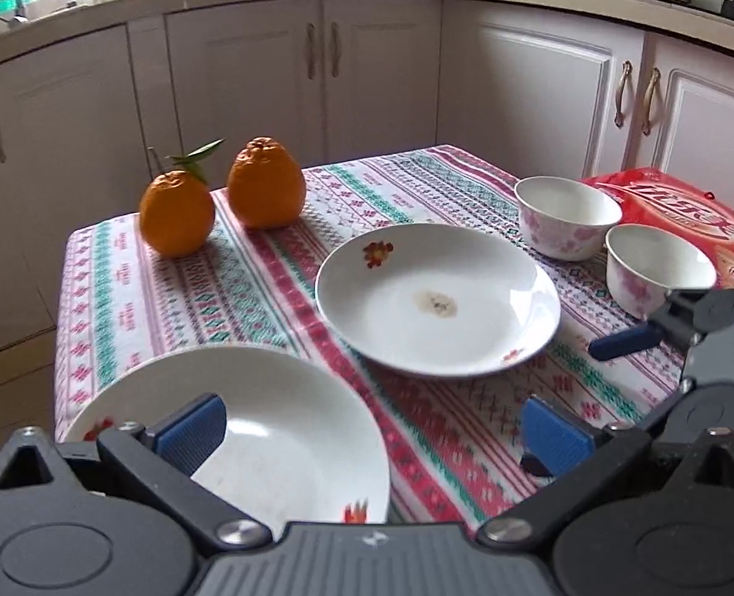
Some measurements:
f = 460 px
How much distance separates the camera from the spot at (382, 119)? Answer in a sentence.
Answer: The camera is separated from the spot at (382, 119) by 121.4 cm.
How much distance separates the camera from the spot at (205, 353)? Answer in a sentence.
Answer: The camera is separated from the spot at (205, 353) by 26.2 cm.
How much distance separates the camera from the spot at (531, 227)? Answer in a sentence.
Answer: The camera is separated from the spot at (531, 227) by 40.4 cm.
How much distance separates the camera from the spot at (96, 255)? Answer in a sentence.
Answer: The camera is separated from the spot at (96, 255) by 42.1 cm.
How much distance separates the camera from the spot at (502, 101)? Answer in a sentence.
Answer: The camera is separated from the spot at (502, 101) by 106.1 cm.
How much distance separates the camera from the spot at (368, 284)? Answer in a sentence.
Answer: The camera is separated from the spot at (368, 284) by 37.5 cm.
